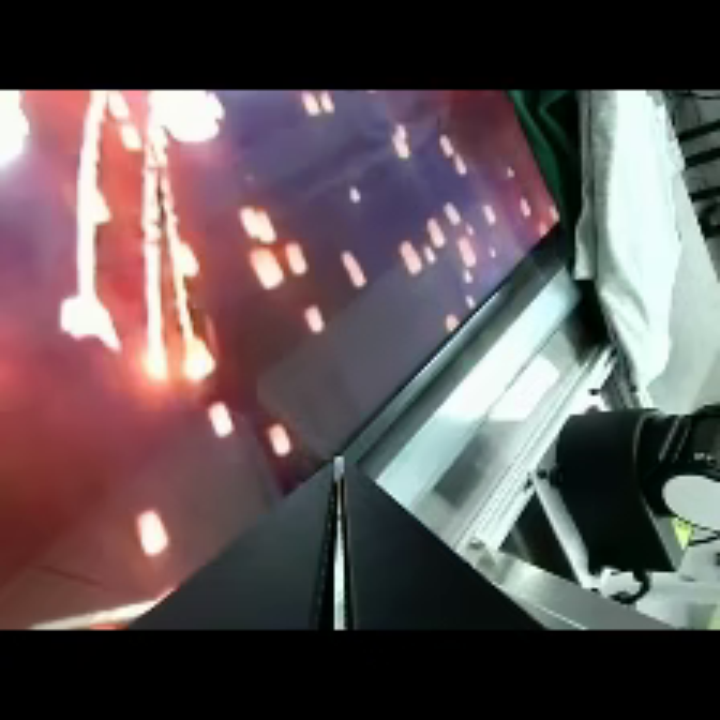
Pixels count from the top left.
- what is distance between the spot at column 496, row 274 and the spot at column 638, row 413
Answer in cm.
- Straight-line distance, the spot at column 496, row 274 to the spot at column 638, row 413: 16.7 cm.
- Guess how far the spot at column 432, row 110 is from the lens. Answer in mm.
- The estimated depth of the spot at column 432, row 110 from the camera is 630 mm.
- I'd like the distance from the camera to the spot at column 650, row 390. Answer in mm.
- From where the picture was taken, the spot at column 650, row 390 is about 859 mm away.
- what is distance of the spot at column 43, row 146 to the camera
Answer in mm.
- Measured from the camera, the spot at column 43, row 146 is 389 mm away.
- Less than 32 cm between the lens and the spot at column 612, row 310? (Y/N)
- N
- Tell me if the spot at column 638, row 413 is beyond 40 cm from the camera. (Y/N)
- Y
